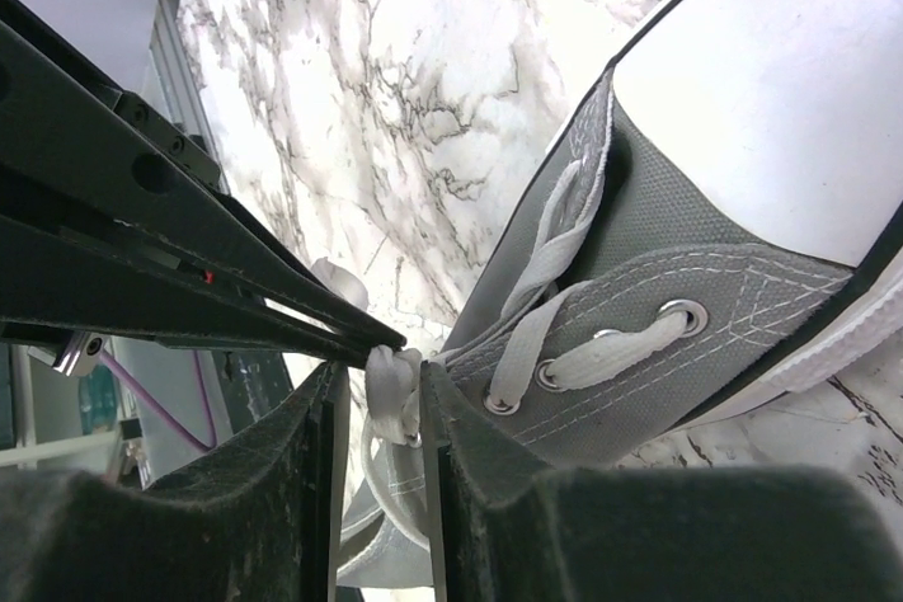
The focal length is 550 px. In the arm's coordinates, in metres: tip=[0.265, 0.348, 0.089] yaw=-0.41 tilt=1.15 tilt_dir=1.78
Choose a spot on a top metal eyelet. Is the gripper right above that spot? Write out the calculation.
Top metal eyelet: pixel (686, 306)
Where the gripper would land: (558, 347)
Error right in the picture ≈ 0.066 m
Error up in the picture ≈ 0.018 m
Picture right, in the arm's axes = (cos(yaw), sin(yaw)) = (cos(-0.41), sin(-0.41)) = (0.917, -0.399)
Picture up, in the arm's axes = (-sin(yaw), cos(yaw)) = (0.399, 0.917)
Move = error right × picture right + error up × picture up = 0.066 × (0.917, -0.399) + 0.018 × (0.399, 0.917) = (0.068, -0.010) m
New position = tip + move = (0.265, 0.348) + (0.068, -0.010) = (0.333, 0.338) m
Length of the move = √(0.068² + (-0.010)²) = 0.069 m
Lined up (within 0.02 m)? 0.069 ≥ 0.02, so no
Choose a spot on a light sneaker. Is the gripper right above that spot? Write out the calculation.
Light sneaker: pixel (715, 259)
Where the gripper would land: (558, 347)
Error right in the picture ≈ 0.073 m
Error up in the picture ≈ 0.028 m
Picture right, in the arm's axes = (cos(yaw), sin(yaw)) = (cos(-0.41), sin(-0.41)) = (0.917, -0.399)
Picture up, in the arm's axes = (-sin(yaw), cos(yaw)) = (0.399, 0.917)
Move = error right × picture right + error up × picture up = 0.073 × (0.917, -0.399) + 0.028 × (0.399, 0.917) = (0.078, -0.003) m
New position = tip + move = (0.265, 0.348) + (0.078, -0.003) = (0.343, 0.345) m
Length of the move = √(0.078² + (-0.003)²) = 0.078 m
Lined up (within 0.02 m)? 0.078 ≥ 0.02, so no
